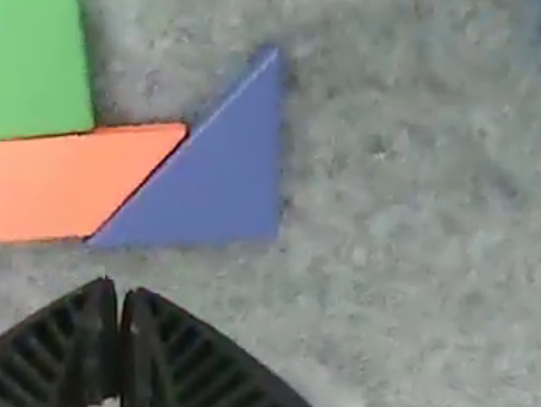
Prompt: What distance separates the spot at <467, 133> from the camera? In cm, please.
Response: Somewhere near 20.9 cm.

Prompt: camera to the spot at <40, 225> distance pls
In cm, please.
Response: Around 18.3 cm.

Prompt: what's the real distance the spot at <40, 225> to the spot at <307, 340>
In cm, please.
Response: The distance is about 8.3 cm.

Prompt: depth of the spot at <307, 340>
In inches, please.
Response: Around 8.8 in.

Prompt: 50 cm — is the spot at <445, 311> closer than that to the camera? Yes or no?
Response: yes

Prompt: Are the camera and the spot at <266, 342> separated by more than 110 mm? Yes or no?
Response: yes

